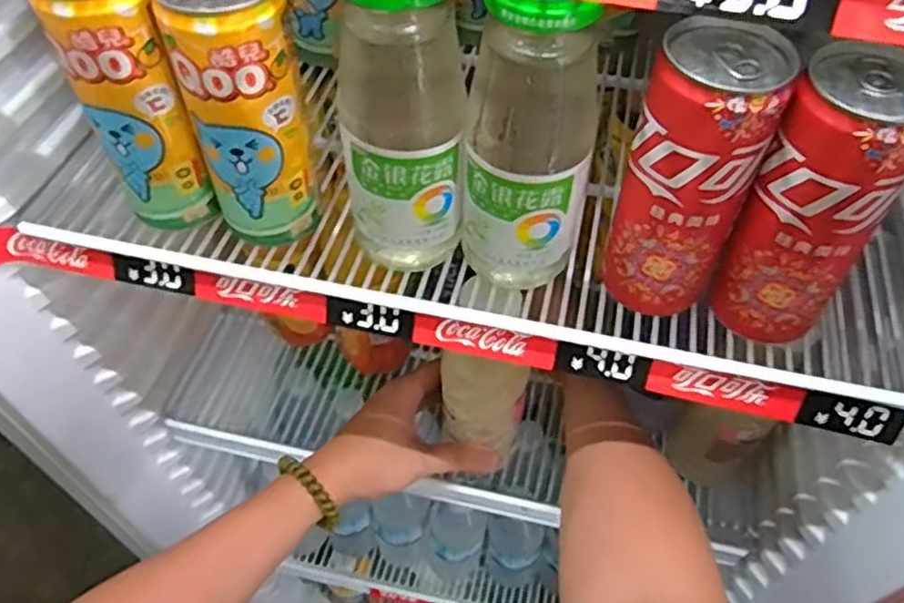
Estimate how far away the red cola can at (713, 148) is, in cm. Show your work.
Opposite edges: (741, 22), (643, 313)
Physical size: about 14.6 cm
Apparent size = sqrt((741 - 643)^2 + (313 - 22)^2) = 307 px
Focal length: about 700 px
Depth = focal length * physical size / apparent size = 700 * 14.6 / 307 = 33.3 cm
